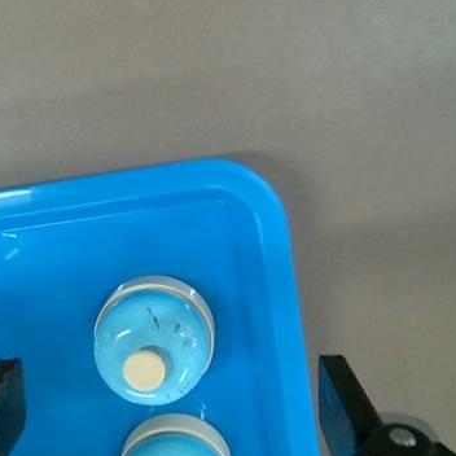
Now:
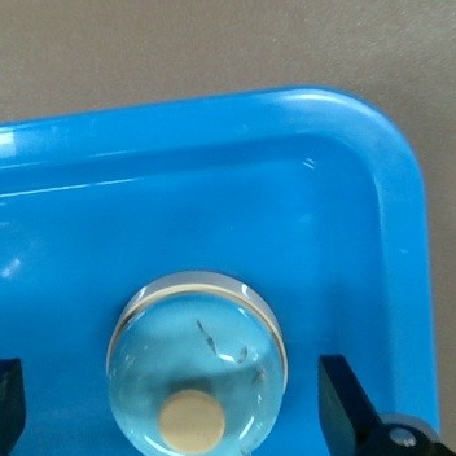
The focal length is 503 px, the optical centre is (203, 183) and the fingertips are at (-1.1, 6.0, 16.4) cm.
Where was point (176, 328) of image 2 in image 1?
[135, 313]
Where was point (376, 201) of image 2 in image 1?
[257, 231]
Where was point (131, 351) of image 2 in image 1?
[108, 329]
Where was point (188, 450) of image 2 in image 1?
[143, 388]
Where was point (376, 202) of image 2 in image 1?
[257, 232]
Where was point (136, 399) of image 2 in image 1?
[111, 360]
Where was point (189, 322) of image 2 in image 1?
[142, 309]
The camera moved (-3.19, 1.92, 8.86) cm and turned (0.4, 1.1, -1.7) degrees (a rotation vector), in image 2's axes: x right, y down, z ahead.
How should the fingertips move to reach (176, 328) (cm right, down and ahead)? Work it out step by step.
In image 1: (135, 313)
Lens distortion: small
Corrected for the turn = (135, 313) rotated by (-0.4, -1.1, 1.7) degrees = (121, 315)
Disparity in x = 121 − 176 = -55 px
Pixels from centre = 121 − 203 = -82 px
Depth = (focal length × move right − pixels from centre × move ahead) ÷ disparity = (503 × (-3.19) − (-82) × 8.86) ÷ (-55) = (-1604.57 − (-726.52)) ÷ (-55) = -878.05 ÷ (-55) = 16.0 cm
Right of the camera = (x − centre x) × depth ÷ focal length = (176 − 203) × 16.0 ÷ 503 = -0.9 cm
Down from the camera = (y − centre y) × depth ÷ focal length = (328 − 183) × 16.0 ÷ 503 = 4.6 cm
Offset = (right, down, depth) − fingertips = (-0.9, 4.6, 16.0) − (-1.1, 6.0, 16.4) = (0.2, -1.4, -0.4) cm
If I closed now, would that point be between the fingertips? maybe
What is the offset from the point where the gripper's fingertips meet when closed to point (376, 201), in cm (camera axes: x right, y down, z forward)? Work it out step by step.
In image 1: (257, 231)
Lens distortion: small
Corrected for the turn = (257, 231) rotated by (-0.4, -1.1, 1.7) degrees = (246, 236)
Disparity in x = 246 − 376 = -130 px
Pixels from centre = 246 − 203 = 43 px
Depth = (focal length × move right − pixels from centre × move ahead) ÷ disparity = (503 × (-3.19) − 43 × 8.86) ÷ (-130) = (-1604.57 − 380.98) ÷ (-130) = -1985.55 ÷ (-130) = 15.3 cm
Right of the camera = (x − centre x) × depth ÷ focal length = (376 − 203) × 15.3 ÷ 503 = 5.3 cm
Down from the camera = (y − centre y) × depth ÷ focal length = (201 − 183) × 15.3 ÷ 503 = 0.5 cm
Offset = (right, down, depth) − fingertips = (5.3, 0.5, 15.3) − (-1.1, 6.0, 16.4) = (6.4, -5.5, -1.1) cm
If I closed now, would that point be between the fingertips? no
